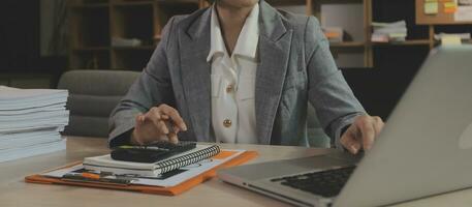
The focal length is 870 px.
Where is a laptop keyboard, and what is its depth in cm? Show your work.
Location: (319, 181)
Endpoints: (271, 180), (348, 178)
Size in pixels = √((348 - 271)² + (180 - 178)²) = 77 px
Physical size ≈ 9.6 cm
Depth = focal length × physical size / size in pixels = 870 × 9.6 / 77 = 108.5 cm
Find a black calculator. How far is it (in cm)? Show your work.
Location: (150, 151)
Endpoints: (112, 155), (195, 146)
Size in pixels = √((195 - 112)² + (155 - 146)²) = 83 px
Physical size ≈ 12.0 cm
Depth = focal length × physical size / size in pixels = 870 × 12.0 / 83 = 125.8 cm
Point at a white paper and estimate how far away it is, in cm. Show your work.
Location: (159, 179)
Endpoints: (43, 175), (244, 150)
Size in pixels = √((244 - 43)² + (175 - 150)²) = 203 px
Physical size ≈ 28.2 cm
Depth = focal length × physical size / size in pixels = 870 × 28.2 / 203 = 120.9 cm
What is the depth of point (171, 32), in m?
1.82
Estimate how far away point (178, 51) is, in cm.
179.3
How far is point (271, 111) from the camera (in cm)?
168.6
